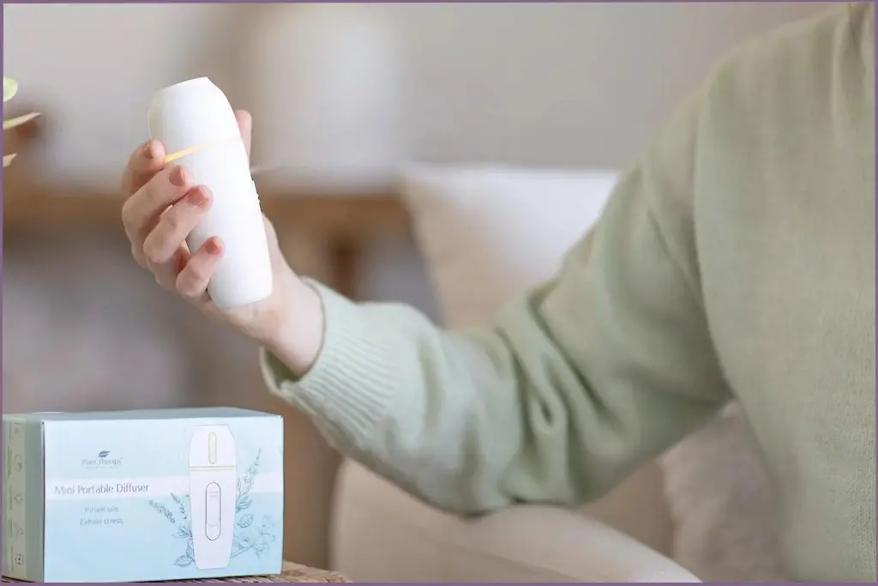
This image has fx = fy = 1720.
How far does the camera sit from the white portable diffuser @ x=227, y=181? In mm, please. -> Roughly 1004 mm from the viewpoint.
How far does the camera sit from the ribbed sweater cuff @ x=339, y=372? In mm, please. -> Roughly 1225 mm from the viewpoint.
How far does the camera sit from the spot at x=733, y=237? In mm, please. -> Roughly 1333 mm from the viewpoint.
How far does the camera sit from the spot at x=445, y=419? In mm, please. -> Roughly 1309 mm from the viewpoint.
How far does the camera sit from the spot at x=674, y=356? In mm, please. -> Roughly 1393 mm from the viewpoint.
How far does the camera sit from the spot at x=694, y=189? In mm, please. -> Roughly 1348 mm from the viewpoint.
